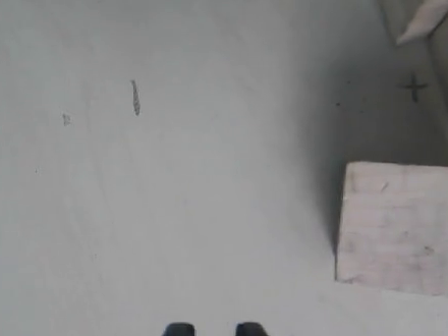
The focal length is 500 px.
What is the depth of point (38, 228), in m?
0.227
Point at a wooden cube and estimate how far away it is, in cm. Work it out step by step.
Location: (411, 232)
Endpoints: (405, 290), (419, 166)
Size in the image = sqrt((419 - 405)^2 + (290 - 166)^2) = 125 px
Physical size ≈ 3.8 cm
Depth = focal length * physical size / size in the image = 500 * 3.8 / 125 = 15.2 cm
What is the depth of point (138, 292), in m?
0.219
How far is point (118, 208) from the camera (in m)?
0.216
